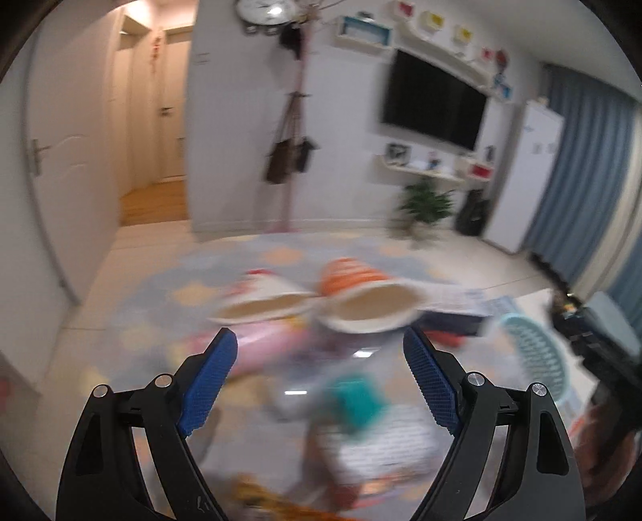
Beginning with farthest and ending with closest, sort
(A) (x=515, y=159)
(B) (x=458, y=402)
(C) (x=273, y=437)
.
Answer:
(A) (x=515, y=159), (C) (x=273, y=437), (B) (x=458, y=402)

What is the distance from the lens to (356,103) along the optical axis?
1.424m

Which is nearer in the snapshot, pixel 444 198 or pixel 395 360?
pixel 395 360

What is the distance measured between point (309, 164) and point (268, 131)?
1.248ft

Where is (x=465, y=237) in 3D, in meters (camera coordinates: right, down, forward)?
(1.552, -0.301, 2.318)

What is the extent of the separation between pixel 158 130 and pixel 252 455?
3.344m

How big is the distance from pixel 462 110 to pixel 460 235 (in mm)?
1310

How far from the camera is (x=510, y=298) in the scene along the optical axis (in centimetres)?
92.1

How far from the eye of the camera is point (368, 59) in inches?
48.07

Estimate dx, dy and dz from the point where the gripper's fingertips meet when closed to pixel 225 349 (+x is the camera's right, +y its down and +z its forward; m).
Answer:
(-0.041, 0.001, -0.035)

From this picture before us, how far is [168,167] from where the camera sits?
8.278 feet

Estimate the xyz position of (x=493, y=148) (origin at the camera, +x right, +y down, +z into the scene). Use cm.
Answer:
(179.1, -121.4, 188.9)

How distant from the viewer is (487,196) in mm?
2226

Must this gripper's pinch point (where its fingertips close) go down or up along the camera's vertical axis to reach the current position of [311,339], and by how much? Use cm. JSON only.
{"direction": "down", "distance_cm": 3.3}

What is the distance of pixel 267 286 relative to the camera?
242 mm

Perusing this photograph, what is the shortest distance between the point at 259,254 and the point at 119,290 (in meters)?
1.369

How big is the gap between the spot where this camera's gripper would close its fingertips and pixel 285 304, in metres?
0.104

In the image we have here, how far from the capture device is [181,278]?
0.306 meters

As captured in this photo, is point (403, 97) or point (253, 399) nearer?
point (253, 399)

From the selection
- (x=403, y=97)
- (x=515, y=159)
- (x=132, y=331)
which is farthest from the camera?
(x=515, y=159)

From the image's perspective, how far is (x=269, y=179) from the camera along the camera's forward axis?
4.353ft

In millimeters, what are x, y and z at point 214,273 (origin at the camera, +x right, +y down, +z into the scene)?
(-150, 11, 323)

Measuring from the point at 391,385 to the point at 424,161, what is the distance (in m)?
2.054

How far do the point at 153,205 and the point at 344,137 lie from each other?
6.260 feet

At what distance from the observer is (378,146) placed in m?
1.669

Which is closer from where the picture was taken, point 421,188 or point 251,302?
point 251,302

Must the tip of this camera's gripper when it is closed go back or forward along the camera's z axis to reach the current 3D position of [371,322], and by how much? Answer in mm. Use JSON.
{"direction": "forward", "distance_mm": 87}
